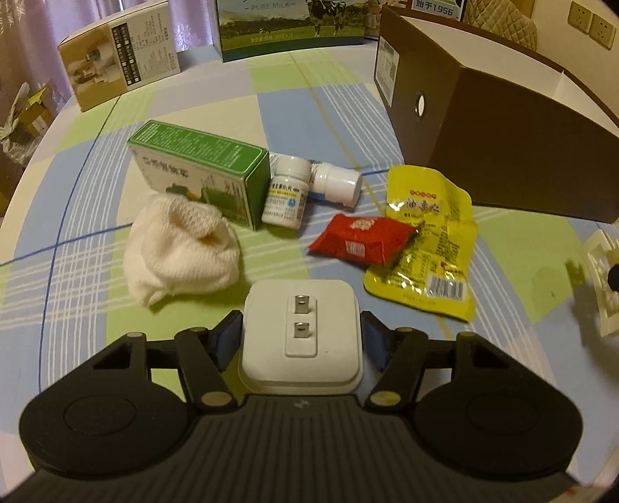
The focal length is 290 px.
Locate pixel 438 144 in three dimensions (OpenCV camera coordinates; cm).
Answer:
(9.6, -7.3, 17.8)

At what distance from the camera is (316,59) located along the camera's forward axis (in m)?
0.393

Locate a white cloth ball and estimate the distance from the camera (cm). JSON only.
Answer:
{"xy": [181, 247], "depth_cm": 14.2}

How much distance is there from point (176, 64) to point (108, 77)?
11.5 centimetres

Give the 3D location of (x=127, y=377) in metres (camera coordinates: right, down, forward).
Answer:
(-0.046, 0.034, 0.060)

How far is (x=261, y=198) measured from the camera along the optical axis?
7.68 inches

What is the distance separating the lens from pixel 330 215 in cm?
21.7

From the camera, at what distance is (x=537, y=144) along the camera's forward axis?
0.517ft

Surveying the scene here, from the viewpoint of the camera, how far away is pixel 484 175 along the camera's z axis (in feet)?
0.638

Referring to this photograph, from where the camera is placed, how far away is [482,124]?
0.512 ft

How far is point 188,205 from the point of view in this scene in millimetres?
154

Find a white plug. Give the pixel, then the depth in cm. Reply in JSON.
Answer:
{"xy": [302, 332], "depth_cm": 12.8}

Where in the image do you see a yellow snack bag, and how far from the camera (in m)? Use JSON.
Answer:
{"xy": [425, 240], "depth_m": 0.181}

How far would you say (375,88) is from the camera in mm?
339

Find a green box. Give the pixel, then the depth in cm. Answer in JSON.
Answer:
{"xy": [201, 170], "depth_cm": 17.3}

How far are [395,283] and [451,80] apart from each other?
13.7cm

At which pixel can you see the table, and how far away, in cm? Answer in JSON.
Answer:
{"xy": [270, 96], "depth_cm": 31.6}

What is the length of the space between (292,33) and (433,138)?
1.208 ft

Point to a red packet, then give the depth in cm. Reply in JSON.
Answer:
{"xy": [363, 240], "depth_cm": 16.9}

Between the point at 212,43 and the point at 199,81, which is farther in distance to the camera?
the point at 212,43

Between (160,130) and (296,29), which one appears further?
(296,29)

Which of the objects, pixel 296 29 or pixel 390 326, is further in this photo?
pixel 296 29

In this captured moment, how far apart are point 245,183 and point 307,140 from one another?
126 mm
